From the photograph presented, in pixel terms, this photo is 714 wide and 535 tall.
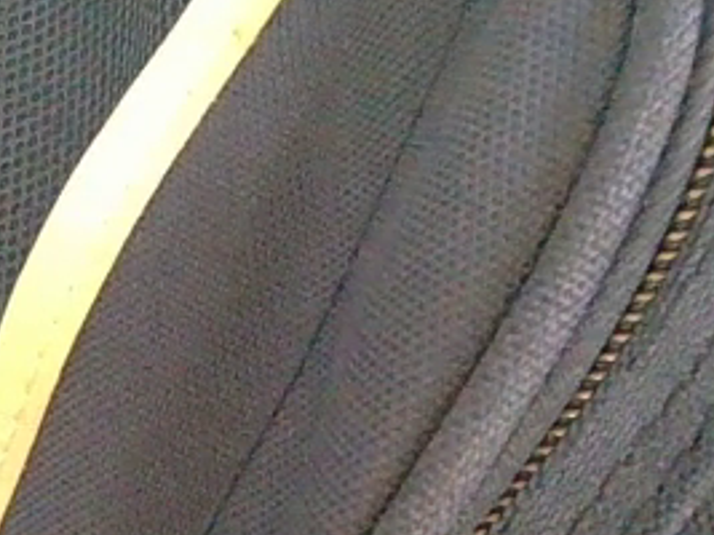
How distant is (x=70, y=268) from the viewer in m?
0.123

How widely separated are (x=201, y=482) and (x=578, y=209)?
0.051 m

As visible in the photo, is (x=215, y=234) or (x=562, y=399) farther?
(x=215, y=234)

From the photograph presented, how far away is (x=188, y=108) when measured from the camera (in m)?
0.125

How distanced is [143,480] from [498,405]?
5.0cm

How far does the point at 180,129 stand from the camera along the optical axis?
124mm

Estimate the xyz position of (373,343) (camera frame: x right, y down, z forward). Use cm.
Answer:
(0.1, 0.6, 8.6)

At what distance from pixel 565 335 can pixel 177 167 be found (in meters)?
0.057

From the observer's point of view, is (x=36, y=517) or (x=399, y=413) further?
(x=36, y=517)

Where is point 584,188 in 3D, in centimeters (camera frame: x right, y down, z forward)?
(1.7, -0.6, 8.4)

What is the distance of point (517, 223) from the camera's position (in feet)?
0.282

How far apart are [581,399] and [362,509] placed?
0.066ft

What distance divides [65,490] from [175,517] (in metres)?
0.016

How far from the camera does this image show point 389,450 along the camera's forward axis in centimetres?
8.2

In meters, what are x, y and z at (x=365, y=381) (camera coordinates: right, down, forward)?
(0.001, 0.009, 0.085)

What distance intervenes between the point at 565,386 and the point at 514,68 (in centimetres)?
2.7

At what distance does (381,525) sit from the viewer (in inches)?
3.11

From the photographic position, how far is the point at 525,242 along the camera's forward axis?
85mm

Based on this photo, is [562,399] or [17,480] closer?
[562,399]

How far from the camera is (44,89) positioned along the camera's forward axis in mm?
138

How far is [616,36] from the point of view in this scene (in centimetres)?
9.1
